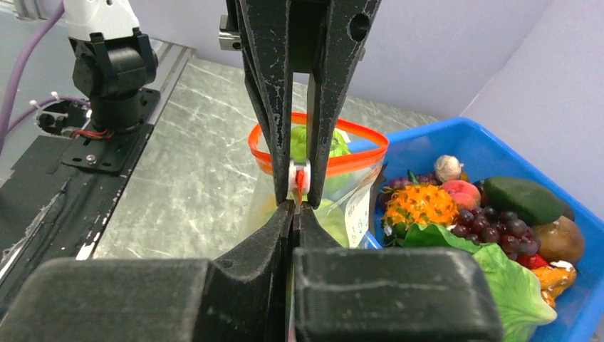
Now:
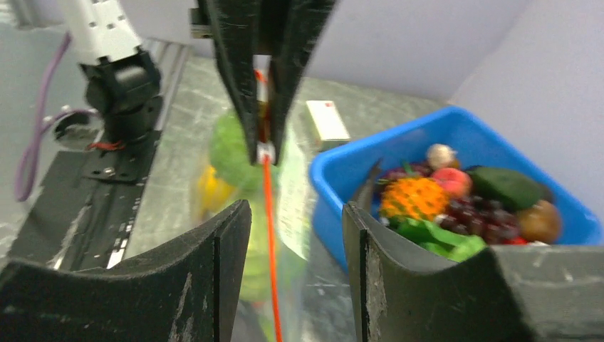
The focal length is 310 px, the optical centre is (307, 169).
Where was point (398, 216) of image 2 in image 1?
[404, 224]
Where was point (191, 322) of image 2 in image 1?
on the gripper
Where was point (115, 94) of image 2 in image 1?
[105, 74]
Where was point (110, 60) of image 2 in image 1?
[104, 37]
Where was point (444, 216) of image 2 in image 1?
[453, 227]
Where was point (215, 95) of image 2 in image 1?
[214, 96]
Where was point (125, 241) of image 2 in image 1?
[98, 234]
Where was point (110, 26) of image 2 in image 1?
[108, 1]
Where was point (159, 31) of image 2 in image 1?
[162, 32]
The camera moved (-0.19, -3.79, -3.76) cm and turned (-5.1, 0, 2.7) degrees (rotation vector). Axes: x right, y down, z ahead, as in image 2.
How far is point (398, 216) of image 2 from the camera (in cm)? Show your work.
In image 1: (404, 224)
Lens distortion: small
Corrected for the turn = (404, 224) rotated by (5.1, 0, -2.7) degrees = (405, 191)
Disparity in y = 191 − 216 = -25 px
Pixels from centre = 191 − 169 = 22 px
Depth = (focal length × move down − pixels from centre × move ahead) ÷ disparity = (310 × (-3.79) − 22 × (-3.76)) ÷ (-25) = (-1174.9 − (-82.72)) ÷ (-25) = -1092.18 ÷ (-25) = 43.7 cm
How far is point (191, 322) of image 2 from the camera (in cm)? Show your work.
In image 1: it moves with the camera, so can't triangulate
Estimated depth ≈ 7.4 cm
